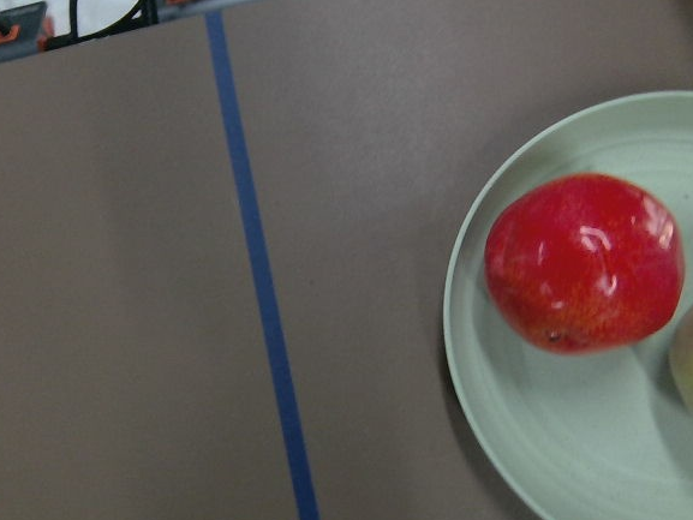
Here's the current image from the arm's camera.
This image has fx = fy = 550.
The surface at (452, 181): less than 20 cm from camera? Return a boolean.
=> False
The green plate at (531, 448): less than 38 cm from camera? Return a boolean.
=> True
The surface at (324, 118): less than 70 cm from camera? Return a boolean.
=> True
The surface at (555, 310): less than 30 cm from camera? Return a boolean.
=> True
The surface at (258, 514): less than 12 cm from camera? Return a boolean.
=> False
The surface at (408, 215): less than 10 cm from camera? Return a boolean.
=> False
